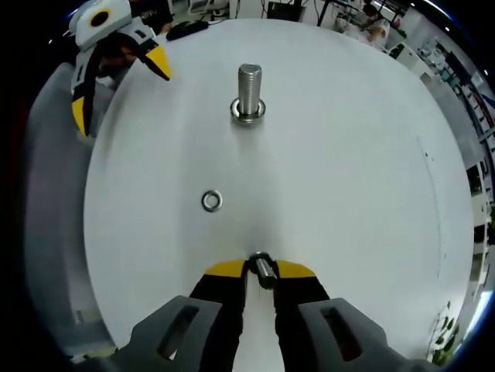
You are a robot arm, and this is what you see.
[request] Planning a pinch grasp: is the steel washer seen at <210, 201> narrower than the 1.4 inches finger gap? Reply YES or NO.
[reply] YES.
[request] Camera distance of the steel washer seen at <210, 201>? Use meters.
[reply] About 0.144 meters.
